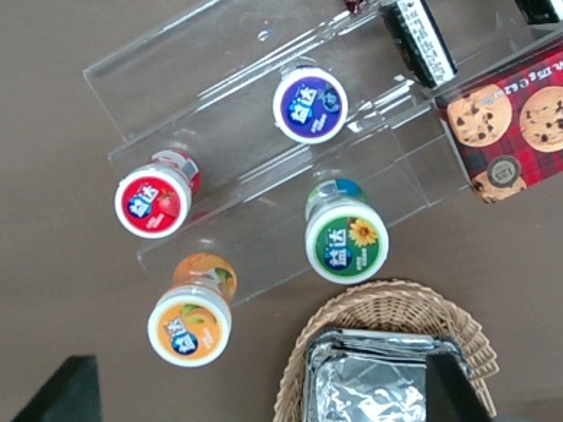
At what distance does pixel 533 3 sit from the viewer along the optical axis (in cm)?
41.7

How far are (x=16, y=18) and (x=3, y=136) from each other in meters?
0.118

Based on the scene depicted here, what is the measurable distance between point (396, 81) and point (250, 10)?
15.7 centimetres

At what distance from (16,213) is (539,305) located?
56.1cm

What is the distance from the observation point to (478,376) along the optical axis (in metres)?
0.630

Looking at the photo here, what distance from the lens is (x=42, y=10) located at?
54.5cm

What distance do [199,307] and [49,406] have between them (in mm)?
281

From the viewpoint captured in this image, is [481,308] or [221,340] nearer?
[221,340]

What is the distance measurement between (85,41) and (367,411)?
0.454 meters

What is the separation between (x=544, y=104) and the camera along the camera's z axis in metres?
0.372

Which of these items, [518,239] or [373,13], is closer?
[373,13]

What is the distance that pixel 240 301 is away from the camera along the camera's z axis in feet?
1.759

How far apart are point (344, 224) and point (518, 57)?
17.3 cm

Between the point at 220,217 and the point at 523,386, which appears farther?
the point at 523,386

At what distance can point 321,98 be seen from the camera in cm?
37.9

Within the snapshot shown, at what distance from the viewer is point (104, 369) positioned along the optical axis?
2.210 feet

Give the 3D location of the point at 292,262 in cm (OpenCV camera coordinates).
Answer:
(1.1, 5.0, 57.1)

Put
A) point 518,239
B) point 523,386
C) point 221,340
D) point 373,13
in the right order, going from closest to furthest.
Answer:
point 221,340 < point 373,13 < point 518,239 < point 523,386

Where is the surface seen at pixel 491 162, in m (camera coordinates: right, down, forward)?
(0.145, -0.033, 0.388)

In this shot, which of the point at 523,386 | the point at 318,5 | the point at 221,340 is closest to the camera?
the point at 221,340

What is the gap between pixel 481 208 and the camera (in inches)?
23.17

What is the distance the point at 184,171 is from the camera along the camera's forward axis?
47.1 cm

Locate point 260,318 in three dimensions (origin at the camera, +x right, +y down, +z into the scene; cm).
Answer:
(-2.2, 11.6, 63.4)
